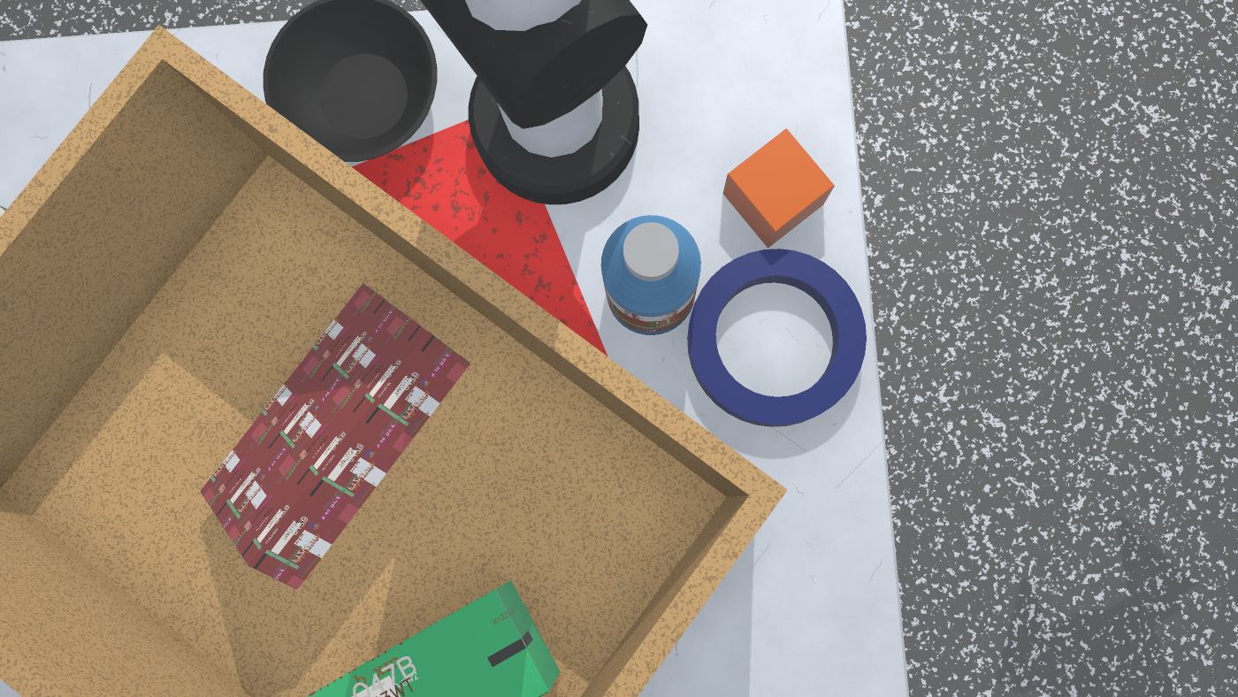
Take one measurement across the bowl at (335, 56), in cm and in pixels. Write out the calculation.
True size: about 10.6 cm
Edges: (287, 21), (423, 121)
Size in pixels = sqrt((423 - 287)^2 + (121 - 21)^2) = 169 px
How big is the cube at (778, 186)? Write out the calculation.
True size: about 5.6 cm
Edges: (742, 216), (811, 159)
Size in pixels = sqrt((811 - 742)^2 + (216 - 159)^2) = 89 px
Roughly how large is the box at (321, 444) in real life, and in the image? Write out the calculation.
True size: about 16.1 cm
Edges: (239, 552), (415, 322)
Size in pixels = sqrt((415 - 239)^2 + (552 - 322)^2) = 290 px
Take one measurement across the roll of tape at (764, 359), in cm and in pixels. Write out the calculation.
True size: about 11.1 cm
Edges: (736, 417), (816, 258)
Size in pixels = sqrt((816 - 736)^2 + (417 - 258)^2) = 178 px
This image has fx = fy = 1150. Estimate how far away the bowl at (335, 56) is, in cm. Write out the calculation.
Distance = focal length * true size / size in pixels = 1150 * 10.6 / 169 = 72.1 cm
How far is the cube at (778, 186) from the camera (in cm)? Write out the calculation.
Distance = focal length * true size / size in pixels = 1150 * 5.6 / 89 = 72.4 cm
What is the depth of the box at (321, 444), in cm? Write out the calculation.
Distance = focal length * true size / size in pixels = 1150 * 16.1 / 290 = 63.8 cm
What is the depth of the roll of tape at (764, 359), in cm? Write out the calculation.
Distance = focal length * true size / size in pixels = 1150 * 11.1 / 178 = 71.7 cm
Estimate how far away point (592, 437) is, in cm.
73.1
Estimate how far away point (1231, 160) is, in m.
1.39
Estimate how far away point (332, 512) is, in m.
0.65
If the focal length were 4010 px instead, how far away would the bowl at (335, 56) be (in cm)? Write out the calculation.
Distance = focal length * true size / size in pixels = 4010 * 10.6 / 169 = 251.5 cm
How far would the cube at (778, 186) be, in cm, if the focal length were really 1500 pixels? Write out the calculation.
Distance = focal length * true size / size in pixels = 1500 * 5.6 / 89 = 94.4 cm
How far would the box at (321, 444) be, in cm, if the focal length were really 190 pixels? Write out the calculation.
Distance = focal length * true size / size in pixels = 190 * 16.1 / 290 = 10.5 cm
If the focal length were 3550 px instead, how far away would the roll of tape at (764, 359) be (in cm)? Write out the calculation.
Distance = focal length * true size / size in pixels = 3550 * 11.1 / 178 = 221.4 cm
